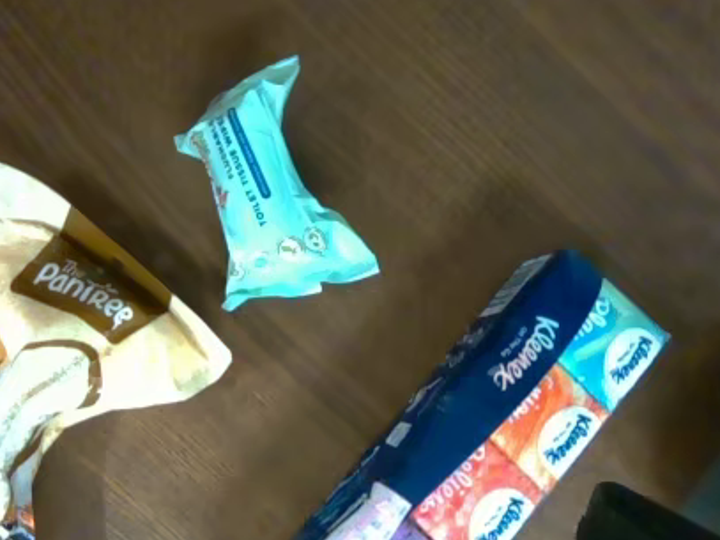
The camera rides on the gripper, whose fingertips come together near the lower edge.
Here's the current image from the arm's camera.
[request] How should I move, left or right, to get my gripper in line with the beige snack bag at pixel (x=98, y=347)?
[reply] left
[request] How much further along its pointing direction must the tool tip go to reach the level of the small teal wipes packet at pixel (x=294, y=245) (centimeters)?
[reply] about 19.7 cm
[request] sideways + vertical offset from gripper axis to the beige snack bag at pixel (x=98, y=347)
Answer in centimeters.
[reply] left: 9.8 cm, down: 6.1 cm
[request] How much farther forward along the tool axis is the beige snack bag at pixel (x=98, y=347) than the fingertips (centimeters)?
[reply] about 16.5 cm
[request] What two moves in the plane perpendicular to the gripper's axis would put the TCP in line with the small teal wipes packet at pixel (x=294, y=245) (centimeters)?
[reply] left: 0.5 cm, down: 2.1 cm
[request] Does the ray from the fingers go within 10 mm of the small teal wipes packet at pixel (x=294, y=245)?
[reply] no
